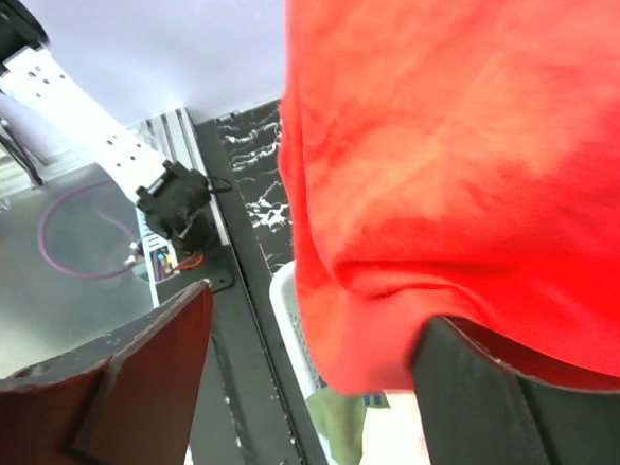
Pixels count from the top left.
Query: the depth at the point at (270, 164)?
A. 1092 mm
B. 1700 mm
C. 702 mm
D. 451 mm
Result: C.
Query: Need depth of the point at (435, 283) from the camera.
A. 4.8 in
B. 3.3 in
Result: A.
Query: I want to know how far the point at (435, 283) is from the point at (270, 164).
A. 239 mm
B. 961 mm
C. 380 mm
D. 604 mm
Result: D.
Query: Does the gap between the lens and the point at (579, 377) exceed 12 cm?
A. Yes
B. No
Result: B.
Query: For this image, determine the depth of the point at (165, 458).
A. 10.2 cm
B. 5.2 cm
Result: A.
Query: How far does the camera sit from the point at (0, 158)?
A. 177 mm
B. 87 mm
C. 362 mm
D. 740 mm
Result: D.
